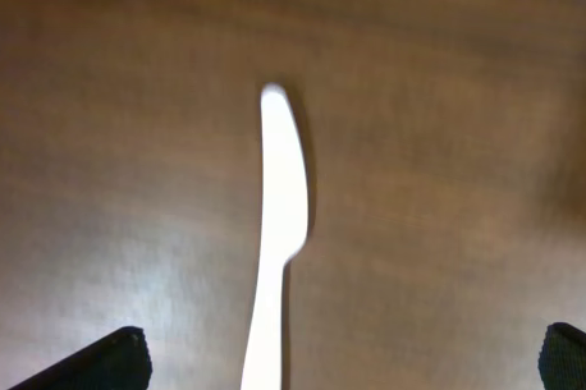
> Say whether the arm needs to shift left or right to align with the white plastic utensil at 283,191.
Looks like left.
> how far do the fingers have to go forward to get to the white plastic utensil at 283,191
A rough figure will do.
11 centimetres more.
